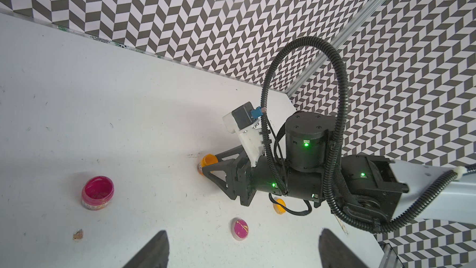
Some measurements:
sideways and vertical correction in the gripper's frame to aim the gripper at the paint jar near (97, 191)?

Left by 7.6 inches, down by 3.8 inches

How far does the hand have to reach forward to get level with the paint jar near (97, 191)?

5.0 inches

